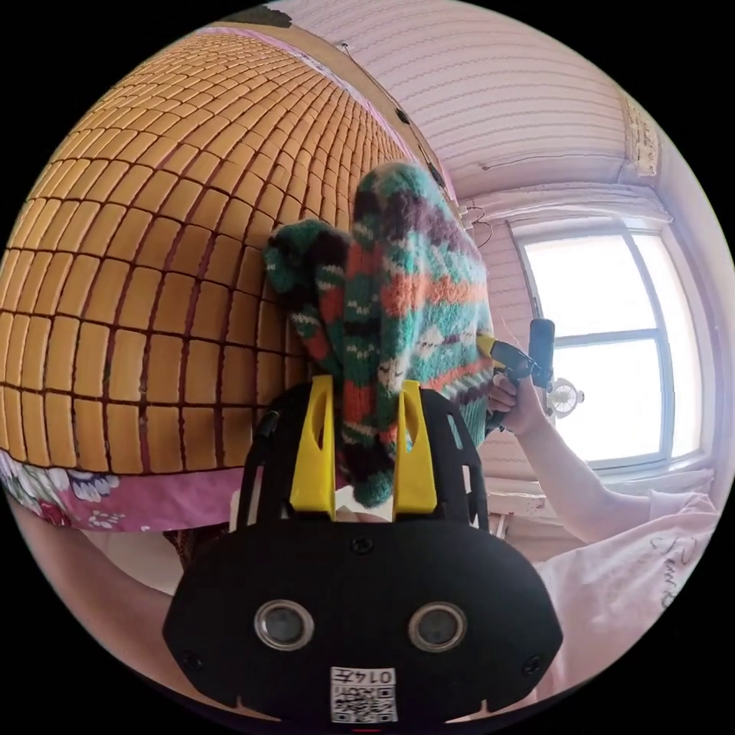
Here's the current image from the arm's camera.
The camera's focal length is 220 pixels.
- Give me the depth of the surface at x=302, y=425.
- 3.4 inches
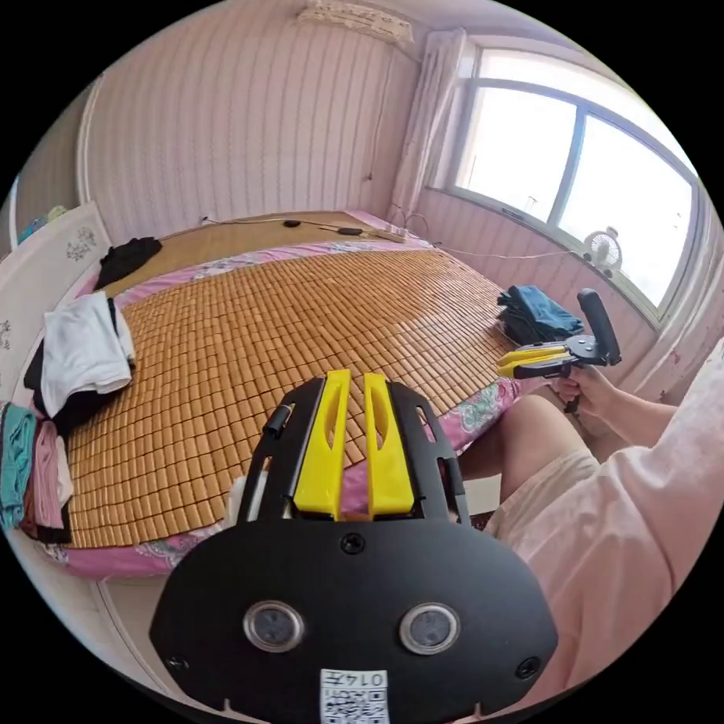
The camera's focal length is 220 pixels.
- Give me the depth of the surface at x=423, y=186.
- 59.6 inches
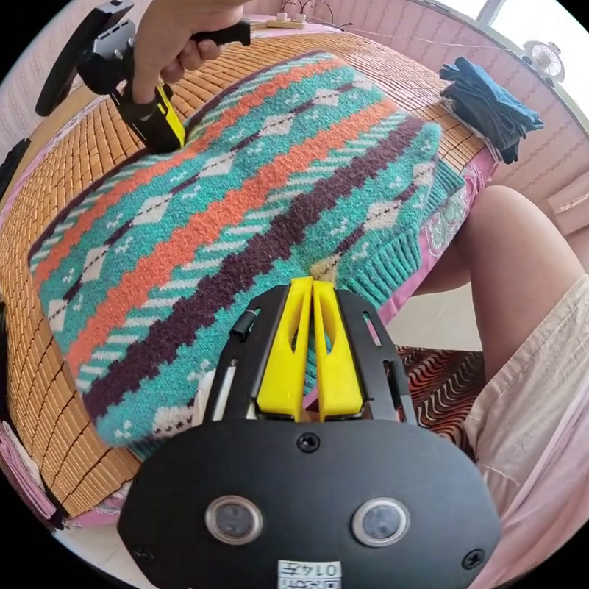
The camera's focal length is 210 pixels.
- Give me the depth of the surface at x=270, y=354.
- 3.2 inches
